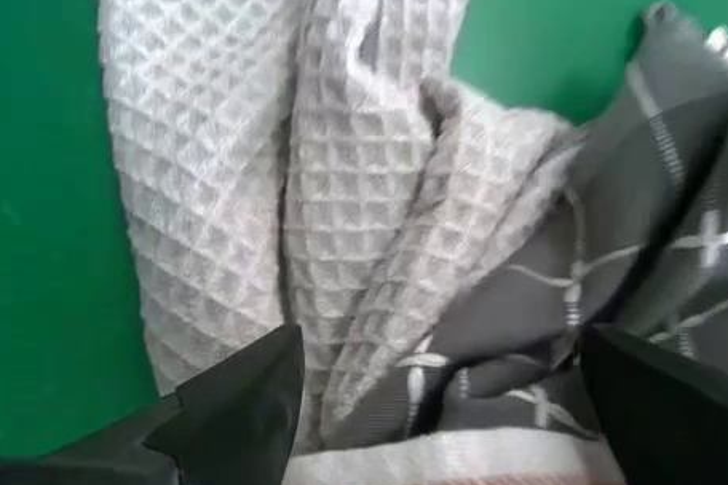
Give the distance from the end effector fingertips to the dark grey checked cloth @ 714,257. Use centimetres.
5.7 cm.
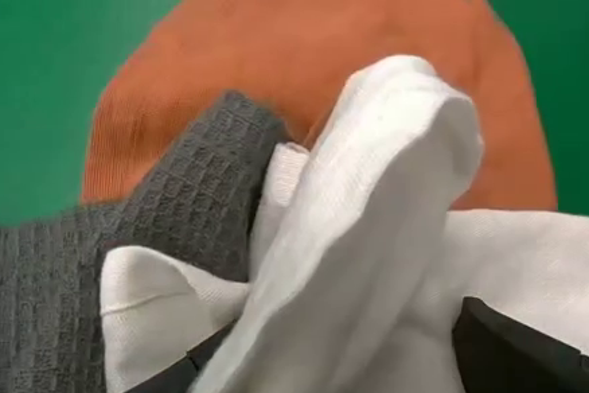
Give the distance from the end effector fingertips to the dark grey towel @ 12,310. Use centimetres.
8.7 cm.
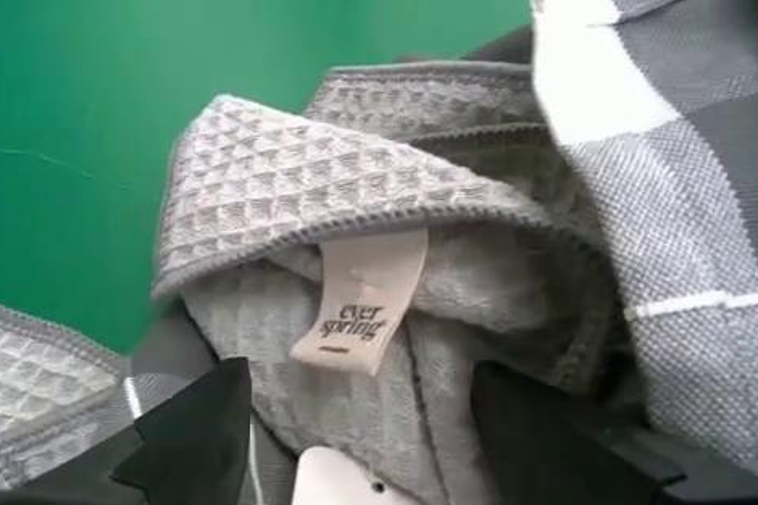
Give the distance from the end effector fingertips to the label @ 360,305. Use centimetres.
1.5 cm.
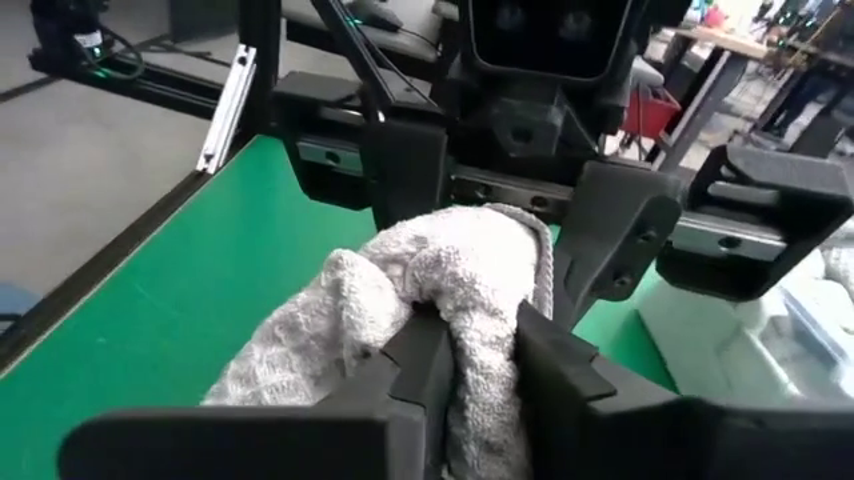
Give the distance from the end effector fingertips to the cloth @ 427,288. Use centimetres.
2.0 cm.
